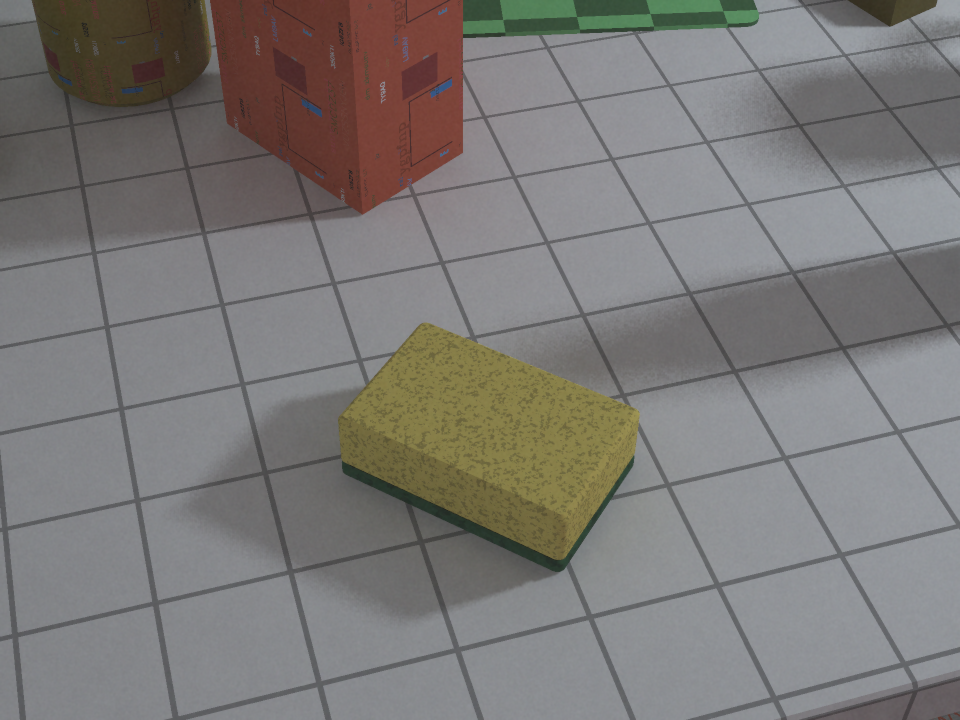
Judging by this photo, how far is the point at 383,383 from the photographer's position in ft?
1.79

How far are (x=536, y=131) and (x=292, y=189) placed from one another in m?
0.12

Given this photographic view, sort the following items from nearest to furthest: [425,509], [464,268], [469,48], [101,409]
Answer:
1. [425,509]
2. [101,409]
3. [464,268]
4. [469,48]

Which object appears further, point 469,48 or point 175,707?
point 469,48

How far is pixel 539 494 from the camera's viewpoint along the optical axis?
0.51m

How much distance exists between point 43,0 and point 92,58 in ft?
0.11

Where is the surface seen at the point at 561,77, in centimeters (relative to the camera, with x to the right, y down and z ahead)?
(4.0, -14.0, 73.7)

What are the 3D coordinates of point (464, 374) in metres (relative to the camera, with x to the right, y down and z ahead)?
(-0.006, 0.005, 0.551)

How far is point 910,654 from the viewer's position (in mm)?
503

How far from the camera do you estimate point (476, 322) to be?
61.4cm

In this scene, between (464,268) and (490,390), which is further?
(464,268)

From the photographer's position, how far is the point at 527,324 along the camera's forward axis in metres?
0.61

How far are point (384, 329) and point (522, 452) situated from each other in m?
0.11

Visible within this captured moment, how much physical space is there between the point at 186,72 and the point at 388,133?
129 mm

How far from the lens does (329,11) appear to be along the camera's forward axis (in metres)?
0.60

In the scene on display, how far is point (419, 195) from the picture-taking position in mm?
672

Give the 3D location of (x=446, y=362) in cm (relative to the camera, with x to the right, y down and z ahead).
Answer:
(-1.2, 0.1, 55.5)

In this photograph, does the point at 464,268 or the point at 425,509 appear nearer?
the point at 425,509

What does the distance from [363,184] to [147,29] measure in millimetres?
131

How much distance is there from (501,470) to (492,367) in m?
0.05

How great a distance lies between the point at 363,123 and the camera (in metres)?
0.63

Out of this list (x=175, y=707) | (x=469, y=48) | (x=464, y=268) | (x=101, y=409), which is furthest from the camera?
(x=469, y=48)

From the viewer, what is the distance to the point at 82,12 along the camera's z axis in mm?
673
